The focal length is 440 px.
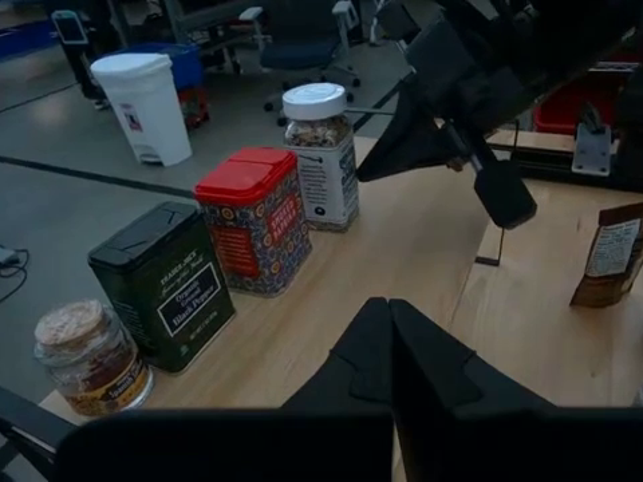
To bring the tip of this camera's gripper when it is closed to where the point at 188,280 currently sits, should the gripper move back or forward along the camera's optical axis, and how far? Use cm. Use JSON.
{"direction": "forward", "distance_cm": 13.5}

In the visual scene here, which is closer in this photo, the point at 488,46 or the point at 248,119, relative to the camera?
the point at 488,46

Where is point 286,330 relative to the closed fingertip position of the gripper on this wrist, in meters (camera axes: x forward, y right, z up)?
(0.163, -0.039, -0.036)

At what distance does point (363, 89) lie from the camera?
3.55 meters

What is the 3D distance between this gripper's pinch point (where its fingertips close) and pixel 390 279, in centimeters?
19.1

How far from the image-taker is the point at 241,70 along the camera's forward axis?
14.358 feet

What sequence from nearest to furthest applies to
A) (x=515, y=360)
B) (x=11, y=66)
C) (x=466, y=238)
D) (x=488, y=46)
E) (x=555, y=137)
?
(x=488, y=46)
(x=466, y=238)
(x=515, y=360)
(x=555, y=137)
(x=11, y=66)

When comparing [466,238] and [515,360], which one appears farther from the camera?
[515,360]

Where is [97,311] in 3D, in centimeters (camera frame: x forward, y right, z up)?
(22.0, -11.0, -3.5)

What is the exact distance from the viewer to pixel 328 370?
0.07 m

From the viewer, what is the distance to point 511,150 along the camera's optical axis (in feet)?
2.30

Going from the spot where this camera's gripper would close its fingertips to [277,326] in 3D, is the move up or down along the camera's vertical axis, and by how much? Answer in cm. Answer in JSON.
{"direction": "down", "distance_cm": 3.4}

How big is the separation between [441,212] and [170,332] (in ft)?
0.74

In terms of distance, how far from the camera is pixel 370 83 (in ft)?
11.91

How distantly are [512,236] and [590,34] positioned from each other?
0.33 meters

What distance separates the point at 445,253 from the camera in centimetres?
31.1

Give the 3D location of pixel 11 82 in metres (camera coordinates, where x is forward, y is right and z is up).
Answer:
(4.688, -3.197, 1.640)

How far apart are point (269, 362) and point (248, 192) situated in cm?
9.9

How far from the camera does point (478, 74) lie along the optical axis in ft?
0.76

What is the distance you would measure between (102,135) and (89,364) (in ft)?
11.73

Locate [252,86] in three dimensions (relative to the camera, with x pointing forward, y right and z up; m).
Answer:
(3.949, -0.611, 1.387)

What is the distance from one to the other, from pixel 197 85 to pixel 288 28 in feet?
2.50

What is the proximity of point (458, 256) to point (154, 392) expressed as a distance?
0.21 metres

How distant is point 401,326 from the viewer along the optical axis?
0.09m

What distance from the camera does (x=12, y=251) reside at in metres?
2.12

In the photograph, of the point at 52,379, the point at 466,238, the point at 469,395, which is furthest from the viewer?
the point at 466,238

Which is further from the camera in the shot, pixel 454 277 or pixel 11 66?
pixel 11 66
